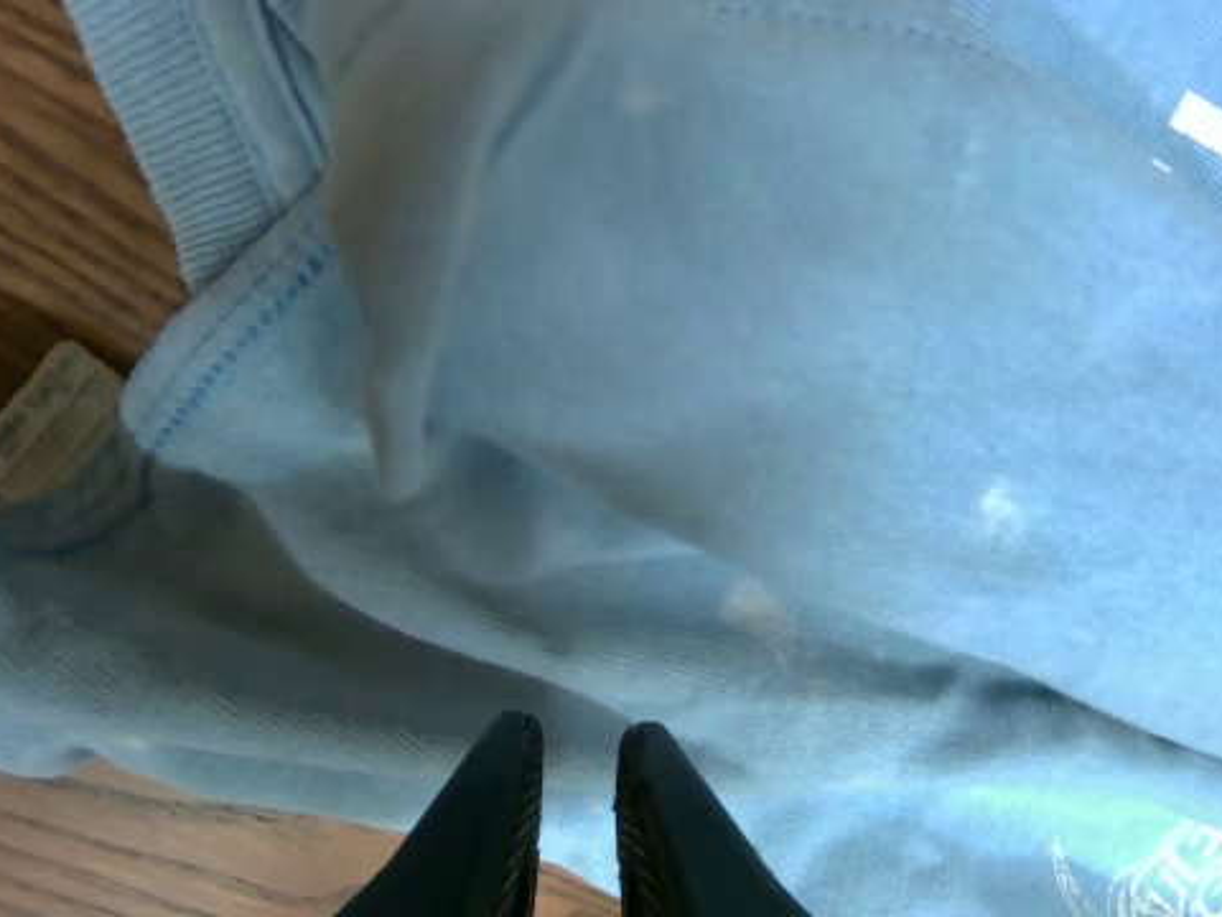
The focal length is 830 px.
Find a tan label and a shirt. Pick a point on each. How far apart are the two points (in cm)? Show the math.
Tan label: pixel (44, 413), depth: about 11.9 cm
Shirt: pixel (787, 383), depth: about 11.9 cm
Offset in the image plane: about 10.7 cm
Depth offset = 11.9 - 11.9 = 0.0 cm
Distance = sqrt(offset in the image plane^2 + depth offset^2) = sqrt(10.7^2 + 0.0^2) = 10.7 cm
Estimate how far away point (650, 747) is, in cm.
8.2
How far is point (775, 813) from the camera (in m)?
0.154
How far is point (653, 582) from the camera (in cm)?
13.3
